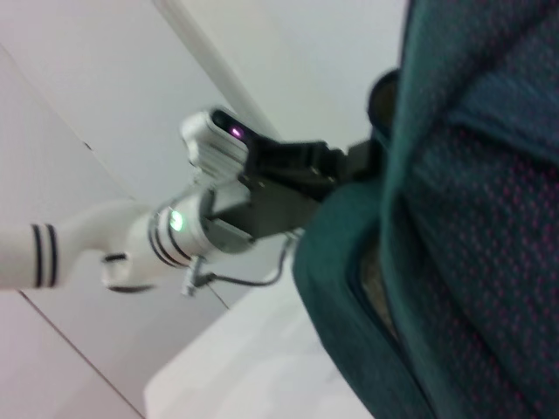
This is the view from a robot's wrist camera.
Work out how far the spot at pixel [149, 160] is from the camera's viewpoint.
128.8 centimeters.

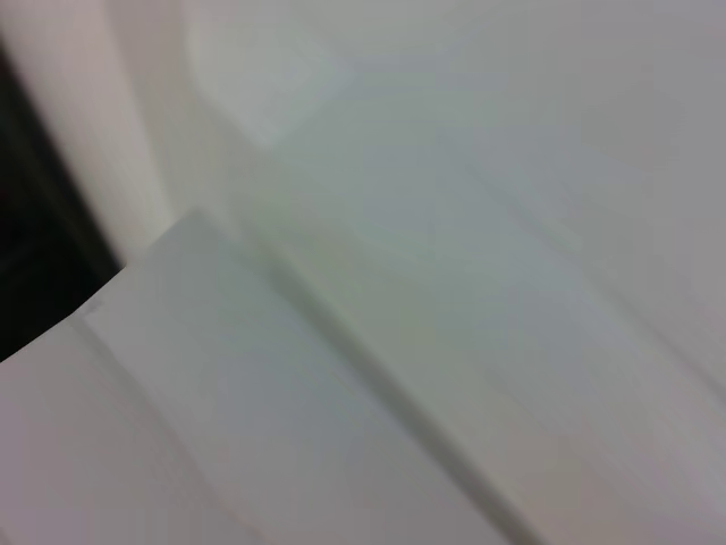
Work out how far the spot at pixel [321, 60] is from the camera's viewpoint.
72.8 centimeters.

